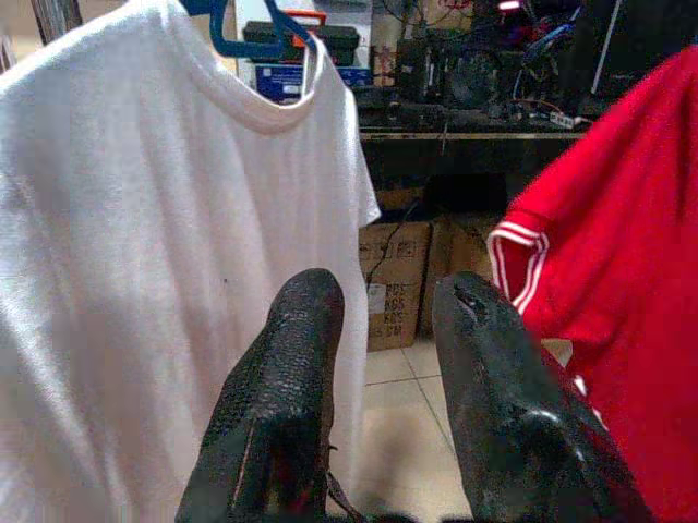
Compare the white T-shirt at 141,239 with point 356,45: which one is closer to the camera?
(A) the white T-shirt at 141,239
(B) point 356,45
(A)

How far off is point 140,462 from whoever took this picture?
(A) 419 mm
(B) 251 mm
(B)

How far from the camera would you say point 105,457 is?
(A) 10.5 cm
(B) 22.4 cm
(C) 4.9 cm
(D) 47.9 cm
(B)

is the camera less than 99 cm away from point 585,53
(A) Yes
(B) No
(A)

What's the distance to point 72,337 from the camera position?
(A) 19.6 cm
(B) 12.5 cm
(A)

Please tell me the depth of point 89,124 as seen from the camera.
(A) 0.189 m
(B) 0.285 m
(A)

